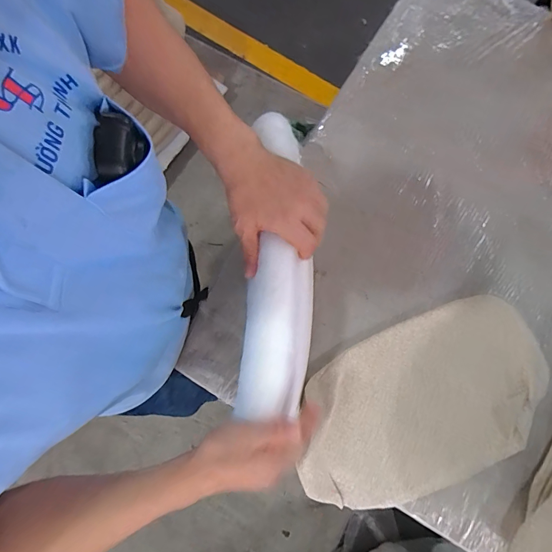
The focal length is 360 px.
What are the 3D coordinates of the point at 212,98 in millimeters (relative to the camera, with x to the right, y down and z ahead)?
(-69, -193, 395)

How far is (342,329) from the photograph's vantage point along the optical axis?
627mm

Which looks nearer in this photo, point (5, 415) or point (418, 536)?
point (5, 415)

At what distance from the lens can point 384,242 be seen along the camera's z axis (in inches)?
26.57

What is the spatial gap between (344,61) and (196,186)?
44.80 inches

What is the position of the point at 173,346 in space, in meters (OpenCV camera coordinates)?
(-0.151, 0.104, 0.536)

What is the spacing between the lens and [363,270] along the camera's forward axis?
662mm

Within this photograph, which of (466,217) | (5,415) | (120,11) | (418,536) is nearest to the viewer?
(5,415)

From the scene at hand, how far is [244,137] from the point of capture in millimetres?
409

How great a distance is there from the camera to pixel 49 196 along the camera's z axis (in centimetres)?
22.1

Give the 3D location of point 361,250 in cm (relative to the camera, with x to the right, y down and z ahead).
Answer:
(15.7, -4.6, 67.1)

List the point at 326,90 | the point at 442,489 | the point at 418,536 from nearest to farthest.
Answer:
the point at 442,489, the point at 418,536, the point at 326,90

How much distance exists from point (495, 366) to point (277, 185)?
49.7 cm

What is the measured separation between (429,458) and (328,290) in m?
0.319

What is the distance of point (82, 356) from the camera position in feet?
0.910

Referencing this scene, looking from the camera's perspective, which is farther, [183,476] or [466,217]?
[466,217]

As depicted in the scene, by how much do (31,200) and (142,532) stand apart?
56.05 inches

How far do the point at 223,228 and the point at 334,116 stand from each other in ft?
2.664

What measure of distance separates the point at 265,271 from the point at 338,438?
0.348 meters

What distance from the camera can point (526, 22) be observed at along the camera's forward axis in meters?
0.753

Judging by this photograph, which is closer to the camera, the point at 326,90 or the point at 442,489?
the point at 442,489

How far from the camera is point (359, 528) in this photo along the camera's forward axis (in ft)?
4.095

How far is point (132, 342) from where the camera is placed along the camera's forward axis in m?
0.345
